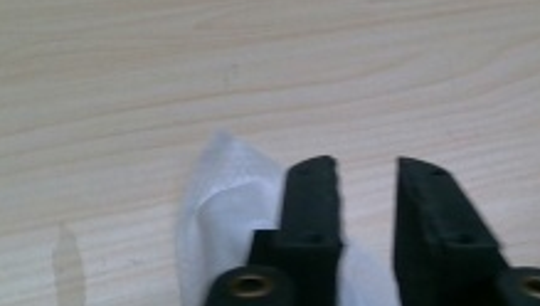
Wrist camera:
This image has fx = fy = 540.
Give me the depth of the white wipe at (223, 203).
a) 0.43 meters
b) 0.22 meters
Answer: b
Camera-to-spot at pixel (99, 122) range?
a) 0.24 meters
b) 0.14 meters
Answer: a
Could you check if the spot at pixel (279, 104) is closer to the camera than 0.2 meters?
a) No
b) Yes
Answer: a
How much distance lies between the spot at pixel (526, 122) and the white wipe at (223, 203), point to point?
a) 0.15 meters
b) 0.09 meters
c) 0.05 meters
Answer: a
